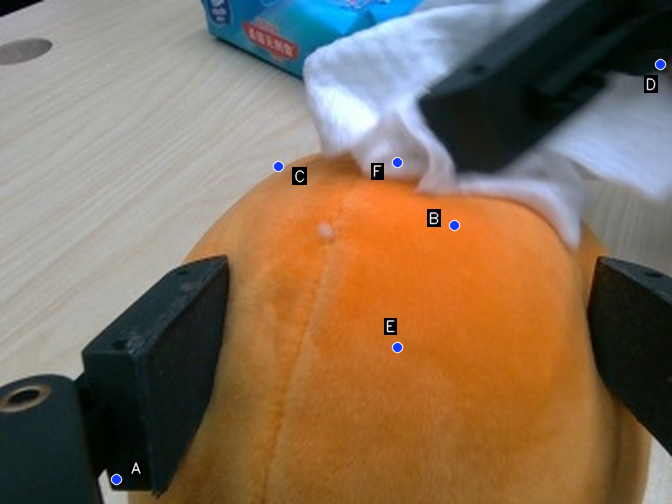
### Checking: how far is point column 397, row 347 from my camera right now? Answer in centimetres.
7.3 centimeters.

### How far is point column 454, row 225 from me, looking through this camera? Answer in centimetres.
8.1 centimeters.

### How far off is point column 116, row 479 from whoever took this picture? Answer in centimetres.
6.4 centimeters.

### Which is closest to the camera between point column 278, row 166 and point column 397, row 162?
Point column 397, row 162.

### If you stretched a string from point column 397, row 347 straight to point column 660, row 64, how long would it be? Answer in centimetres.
8.0 centimeters.

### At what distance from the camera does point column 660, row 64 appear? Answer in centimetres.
8.8 centimeters.

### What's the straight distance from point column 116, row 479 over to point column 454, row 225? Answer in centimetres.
6.5 centimeters.

